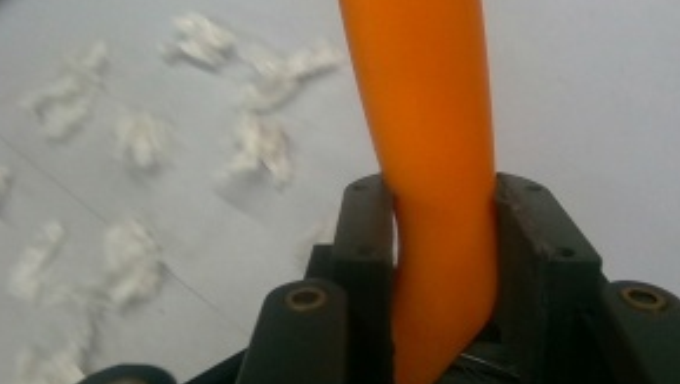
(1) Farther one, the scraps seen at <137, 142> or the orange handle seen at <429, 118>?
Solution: The scraps
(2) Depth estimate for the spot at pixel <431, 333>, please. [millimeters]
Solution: 95 mm
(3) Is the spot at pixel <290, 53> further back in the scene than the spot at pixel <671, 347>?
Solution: Yep
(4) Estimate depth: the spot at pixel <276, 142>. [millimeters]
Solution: 260 mm
